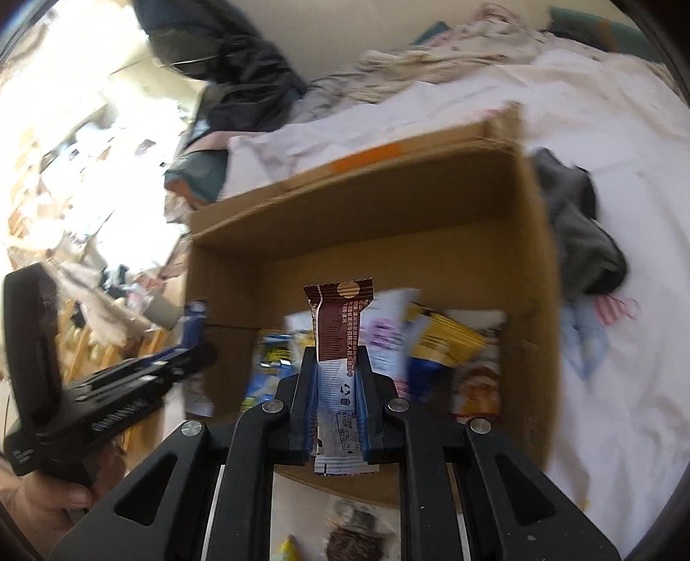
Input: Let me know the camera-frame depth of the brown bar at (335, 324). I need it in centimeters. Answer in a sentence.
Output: The camera depth at the brown bar at (335, 324) is 11.5 cm.
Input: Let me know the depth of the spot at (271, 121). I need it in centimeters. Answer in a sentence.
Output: The camera depth at the spot at (271, 121) is 63.6 cm.
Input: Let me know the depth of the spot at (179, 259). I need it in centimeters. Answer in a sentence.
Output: The camera depth at the spot at (179, 259) is 211.2 cm.
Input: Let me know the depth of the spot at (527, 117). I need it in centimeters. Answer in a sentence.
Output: The camera depth at the spot at (527, 117) is 28.5 cm.
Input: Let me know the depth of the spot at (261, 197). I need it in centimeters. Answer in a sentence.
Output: The camera depth at the spot at (261, 197) is 33.4 cm.
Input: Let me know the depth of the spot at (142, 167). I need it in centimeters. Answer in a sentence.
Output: The camera depth at the spot at (142, 167) is 205.2 cm.
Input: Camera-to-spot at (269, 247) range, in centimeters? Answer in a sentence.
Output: The camera is separated from the spot at (269, 247) by 25.9 cm.
